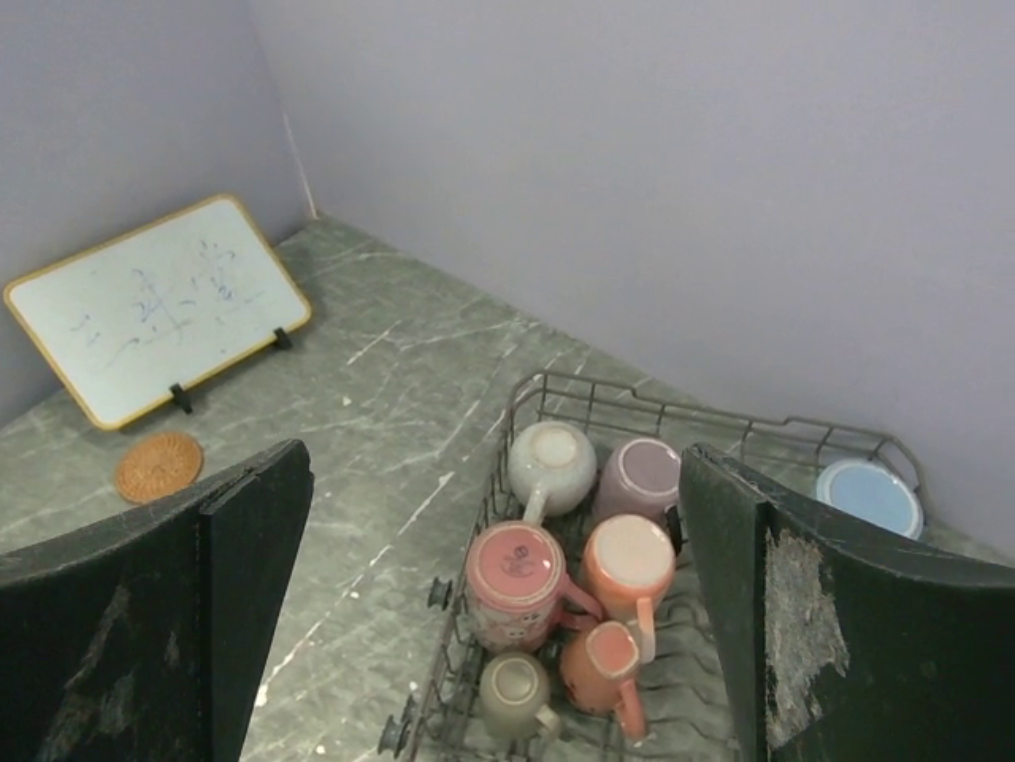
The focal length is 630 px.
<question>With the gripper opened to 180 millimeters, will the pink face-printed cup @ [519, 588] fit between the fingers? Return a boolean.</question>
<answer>True</answer>
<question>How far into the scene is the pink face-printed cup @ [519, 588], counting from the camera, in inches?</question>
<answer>20.8 inches.</answer>
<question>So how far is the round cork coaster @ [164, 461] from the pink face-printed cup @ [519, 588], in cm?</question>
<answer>48.5 centimeters.</answer>
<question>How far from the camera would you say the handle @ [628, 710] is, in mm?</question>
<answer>520 millimeters.</answer>
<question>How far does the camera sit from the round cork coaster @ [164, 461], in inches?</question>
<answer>29.3 inches.</answer>
